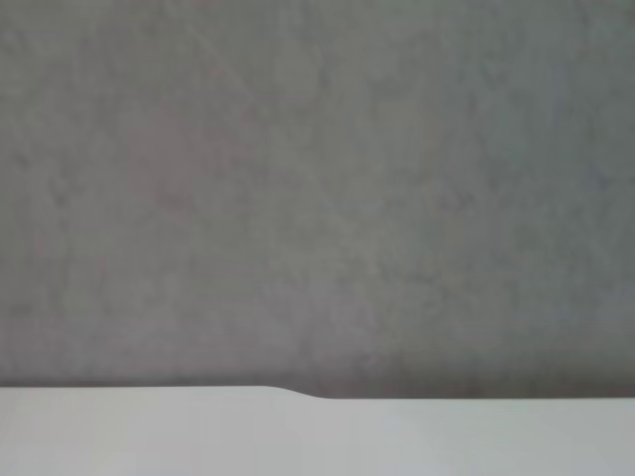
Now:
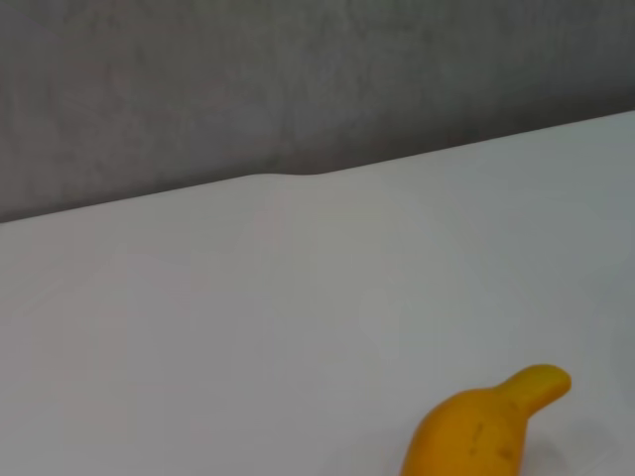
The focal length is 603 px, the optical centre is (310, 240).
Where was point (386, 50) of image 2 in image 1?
[404, 297]
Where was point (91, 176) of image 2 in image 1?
[113, 359]
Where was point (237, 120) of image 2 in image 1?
[260, 332]
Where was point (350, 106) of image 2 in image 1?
[365, 339]
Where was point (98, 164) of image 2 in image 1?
[123, 349]
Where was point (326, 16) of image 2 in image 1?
[357, 260]
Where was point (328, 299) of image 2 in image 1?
out of view
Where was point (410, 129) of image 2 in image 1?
[416, 371]
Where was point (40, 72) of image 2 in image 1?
[100, 261]
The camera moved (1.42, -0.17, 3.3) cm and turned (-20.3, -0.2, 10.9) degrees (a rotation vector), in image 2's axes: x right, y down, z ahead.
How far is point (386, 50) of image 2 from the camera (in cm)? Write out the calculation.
Same point in image 1: (404, 297)
Lens distortion: small
Without the rotation = (404, 297) rotated by (20.3, 0.2, -10.9) degrees = (398, 61)
Parallax in x = 398 - 386 = 12 px
Pixels from centre = 398 - 310 = 88 px
Depth = (focal length * move right - pixels from centre * move ahead) / parallax = (603 * 1.42 - 88 * 3.3) / 12 = (856.26 - 290.4) / 12 = 565.86 / 12 = 47.2 cm
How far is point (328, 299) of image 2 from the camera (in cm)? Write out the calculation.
Same point in image 1: out of view, so can't triangulate
Depth: about 38.3 cm
